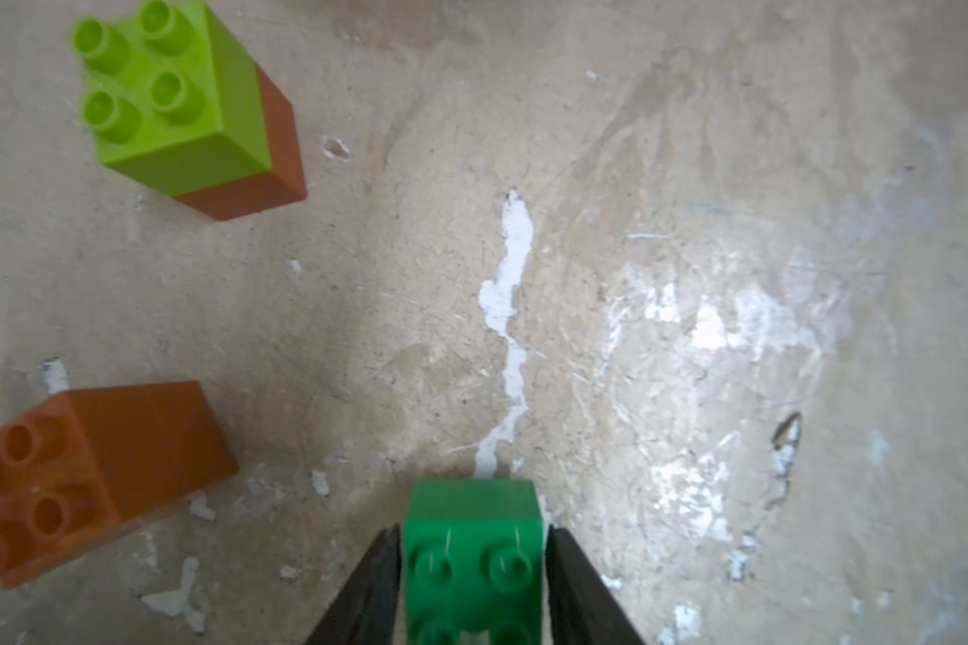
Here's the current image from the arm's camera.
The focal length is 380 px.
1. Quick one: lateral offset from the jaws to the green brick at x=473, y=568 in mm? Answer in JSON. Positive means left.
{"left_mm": 1}
